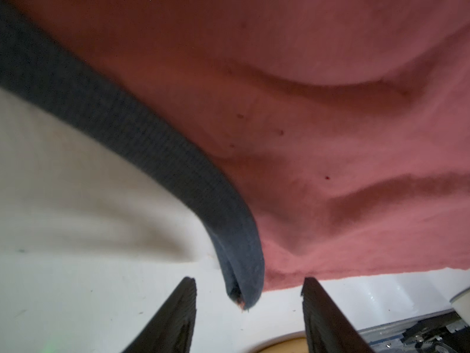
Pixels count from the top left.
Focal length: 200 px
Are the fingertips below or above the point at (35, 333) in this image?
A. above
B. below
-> A
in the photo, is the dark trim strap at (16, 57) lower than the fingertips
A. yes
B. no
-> B
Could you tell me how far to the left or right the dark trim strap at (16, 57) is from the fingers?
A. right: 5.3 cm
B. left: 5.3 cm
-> B
